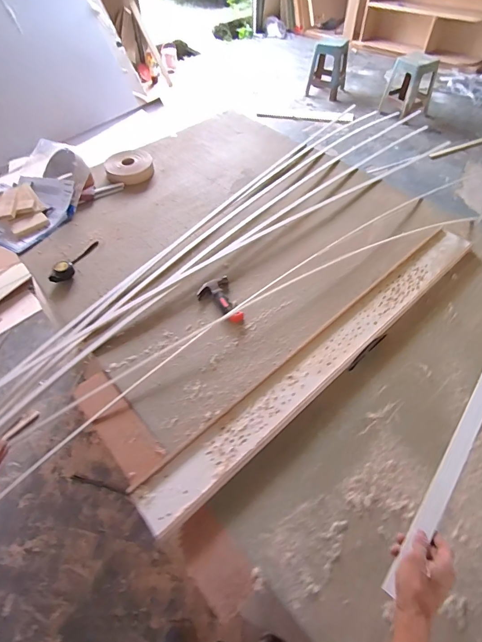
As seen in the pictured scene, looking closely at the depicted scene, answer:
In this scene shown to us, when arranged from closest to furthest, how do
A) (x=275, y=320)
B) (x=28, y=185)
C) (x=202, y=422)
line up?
(x=202, y=422) → (x=275, y=320) → (x=28, y=185)

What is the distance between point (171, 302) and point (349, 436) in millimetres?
571

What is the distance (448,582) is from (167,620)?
1.13 meters

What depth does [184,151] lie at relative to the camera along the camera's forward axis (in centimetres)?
145.5

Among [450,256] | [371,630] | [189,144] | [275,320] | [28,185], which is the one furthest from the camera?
[189,144]

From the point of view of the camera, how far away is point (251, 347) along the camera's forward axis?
88.5 cm

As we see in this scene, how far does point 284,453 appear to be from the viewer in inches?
28.01

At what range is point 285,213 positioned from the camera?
1.20 m

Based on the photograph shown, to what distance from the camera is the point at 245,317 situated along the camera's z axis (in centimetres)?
93.1

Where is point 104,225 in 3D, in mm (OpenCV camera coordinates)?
(-475, -332, 1191)

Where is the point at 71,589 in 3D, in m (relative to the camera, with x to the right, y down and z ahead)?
(-0.615, 0.976, 1.234)

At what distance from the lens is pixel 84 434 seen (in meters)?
1.54

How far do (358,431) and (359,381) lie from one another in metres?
0.12

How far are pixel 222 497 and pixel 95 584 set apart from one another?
3.173 ft

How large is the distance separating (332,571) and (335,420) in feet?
0.90

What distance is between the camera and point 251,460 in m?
0.70

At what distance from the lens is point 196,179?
1356 mm

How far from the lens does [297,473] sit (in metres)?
0.69

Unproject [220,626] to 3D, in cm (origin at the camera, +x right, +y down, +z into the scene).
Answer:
(-7.1, 102.1, 114.1)

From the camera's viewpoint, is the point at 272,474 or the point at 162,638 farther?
the point at 162,638

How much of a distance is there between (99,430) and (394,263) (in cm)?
92.3

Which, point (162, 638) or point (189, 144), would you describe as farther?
point (189, 144)
